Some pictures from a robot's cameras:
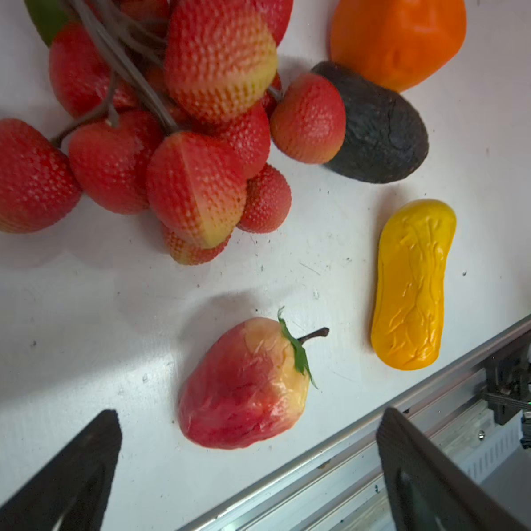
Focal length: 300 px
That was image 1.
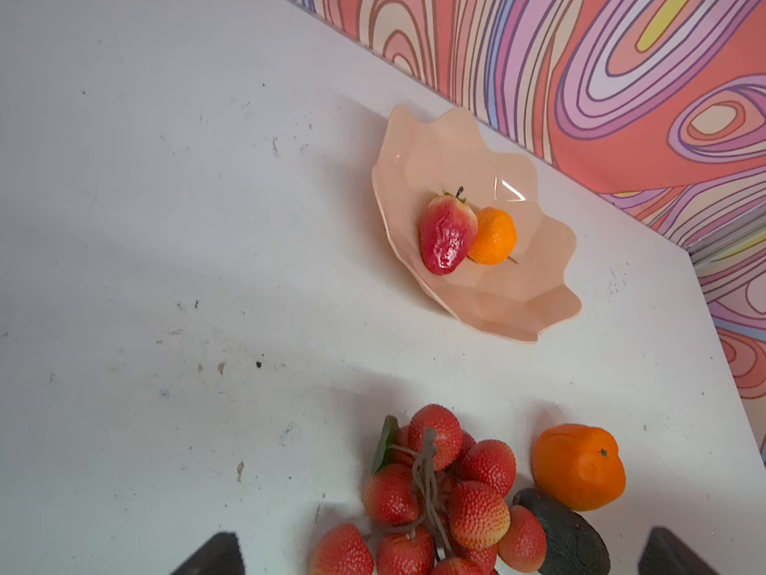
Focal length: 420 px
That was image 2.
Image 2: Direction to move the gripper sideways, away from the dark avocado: left.
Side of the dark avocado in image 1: right.
